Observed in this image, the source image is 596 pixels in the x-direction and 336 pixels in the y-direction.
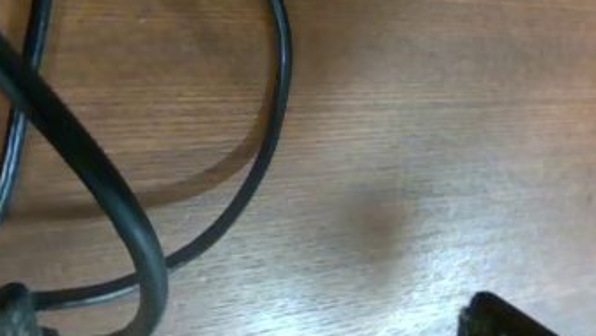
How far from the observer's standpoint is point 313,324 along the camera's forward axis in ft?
0.83

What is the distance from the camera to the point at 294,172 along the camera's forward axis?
0.743ft

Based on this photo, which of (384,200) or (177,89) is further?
(384,200)

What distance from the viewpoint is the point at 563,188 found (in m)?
0.30

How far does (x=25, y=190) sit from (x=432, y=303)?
19.0 cm

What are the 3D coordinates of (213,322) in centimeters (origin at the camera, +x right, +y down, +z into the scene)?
(-3.4, 6.0, 22.9)

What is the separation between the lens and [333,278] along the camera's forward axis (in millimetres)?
251

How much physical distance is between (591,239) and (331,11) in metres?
0.21

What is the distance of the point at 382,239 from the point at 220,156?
88mm

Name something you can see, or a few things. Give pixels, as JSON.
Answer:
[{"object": "cables", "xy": [269, 27]}]

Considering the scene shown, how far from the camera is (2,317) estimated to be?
0.264 ft

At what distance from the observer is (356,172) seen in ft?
0.79

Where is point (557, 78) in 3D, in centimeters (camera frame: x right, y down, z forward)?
(12.4, -4.3, 27.9)

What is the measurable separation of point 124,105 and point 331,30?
0.270ft

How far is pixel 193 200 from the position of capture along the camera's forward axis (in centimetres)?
21.0

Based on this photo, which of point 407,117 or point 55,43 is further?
point 407,117

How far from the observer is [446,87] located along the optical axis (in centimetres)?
24.9

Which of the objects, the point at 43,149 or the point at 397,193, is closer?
the point at 43,149
